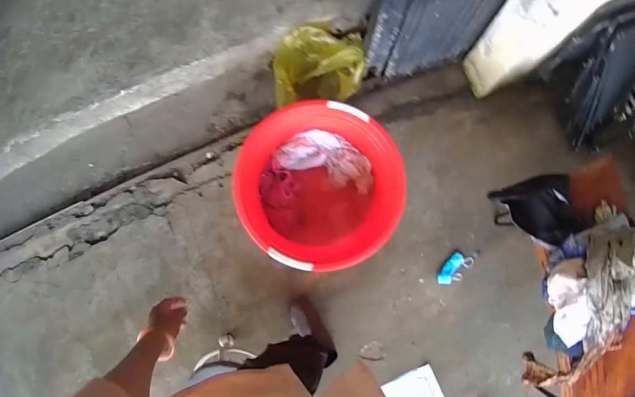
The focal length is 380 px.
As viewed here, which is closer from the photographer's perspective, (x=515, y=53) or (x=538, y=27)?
(x=538, y=27)

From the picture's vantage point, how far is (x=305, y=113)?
47.63 inches

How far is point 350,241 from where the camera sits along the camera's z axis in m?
1.122

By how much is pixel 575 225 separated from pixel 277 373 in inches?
34.39

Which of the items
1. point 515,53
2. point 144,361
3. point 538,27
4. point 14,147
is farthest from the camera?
point 14,147

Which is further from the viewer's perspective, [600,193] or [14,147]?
[14,147]

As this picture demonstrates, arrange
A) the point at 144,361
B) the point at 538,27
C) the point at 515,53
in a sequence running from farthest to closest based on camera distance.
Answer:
the point at 515,53 > the point at 538,27 > the point at 144,361

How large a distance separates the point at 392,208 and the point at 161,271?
812 millimetres

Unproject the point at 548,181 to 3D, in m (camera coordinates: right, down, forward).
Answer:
(0.676, -0.031, 0.948)

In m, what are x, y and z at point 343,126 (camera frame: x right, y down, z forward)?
(0.087, -0.237, 1.220)

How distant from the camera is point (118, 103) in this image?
1212 mm

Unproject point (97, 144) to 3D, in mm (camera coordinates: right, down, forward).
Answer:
(-831, -184, 1235)

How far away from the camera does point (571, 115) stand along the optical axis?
3.999 feet

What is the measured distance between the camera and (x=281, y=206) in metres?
1.237

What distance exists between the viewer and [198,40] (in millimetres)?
1231

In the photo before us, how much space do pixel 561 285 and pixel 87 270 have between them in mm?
1573

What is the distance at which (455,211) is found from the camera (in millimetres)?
1327

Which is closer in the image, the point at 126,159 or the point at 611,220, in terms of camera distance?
the point at 611,220

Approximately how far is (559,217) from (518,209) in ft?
0.488

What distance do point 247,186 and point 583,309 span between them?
1060 mm

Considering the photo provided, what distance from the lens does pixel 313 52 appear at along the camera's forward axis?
1241 millimetres

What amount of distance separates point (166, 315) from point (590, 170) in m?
1.151

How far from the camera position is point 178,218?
4.097ft
